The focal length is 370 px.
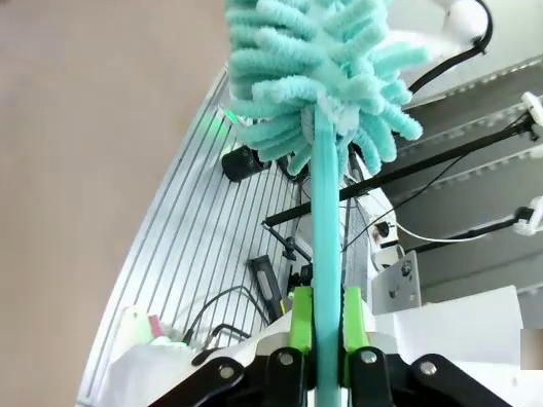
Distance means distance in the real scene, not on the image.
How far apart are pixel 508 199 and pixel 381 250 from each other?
1996 mm

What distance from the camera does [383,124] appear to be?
0.15 meters

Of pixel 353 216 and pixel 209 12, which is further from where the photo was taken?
pixel 353 216

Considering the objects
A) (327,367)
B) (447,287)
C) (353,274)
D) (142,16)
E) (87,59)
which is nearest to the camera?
(327,367)

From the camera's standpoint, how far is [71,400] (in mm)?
344

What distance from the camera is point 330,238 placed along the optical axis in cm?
13.2

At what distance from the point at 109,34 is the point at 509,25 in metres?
3.92

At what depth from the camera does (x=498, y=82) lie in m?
3.31

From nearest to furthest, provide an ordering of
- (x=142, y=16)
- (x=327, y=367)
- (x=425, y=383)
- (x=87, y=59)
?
(x=425, y=383) < (x=327, y=367) < (x=87, y=59) < (x=142, y=16)

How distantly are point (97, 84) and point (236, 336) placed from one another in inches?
22.58

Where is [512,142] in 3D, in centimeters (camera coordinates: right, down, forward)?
(216.0, -56.2, 283.2)

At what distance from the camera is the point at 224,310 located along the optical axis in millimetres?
783

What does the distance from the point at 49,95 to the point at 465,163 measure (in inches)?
131.95

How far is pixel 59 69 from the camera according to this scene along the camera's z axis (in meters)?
0.46

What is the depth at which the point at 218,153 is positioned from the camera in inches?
37.16

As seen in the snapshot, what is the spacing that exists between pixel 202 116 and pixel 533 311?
2404 millimetres

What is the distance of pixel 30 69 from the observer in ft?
1.38

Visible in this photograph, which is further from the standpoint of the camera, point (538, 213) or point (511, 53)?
point (511, 53)

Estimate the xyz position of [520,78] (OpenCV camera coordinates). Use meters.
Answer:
(2.586, -1.321, 3.122)

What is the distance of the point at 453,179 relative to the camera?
308.3 centimetres

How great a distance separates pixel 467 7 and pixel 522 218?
837mm

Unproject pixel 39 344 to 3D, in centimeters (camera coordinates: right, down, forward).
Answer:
(-26.1, 15.7, 34.1)
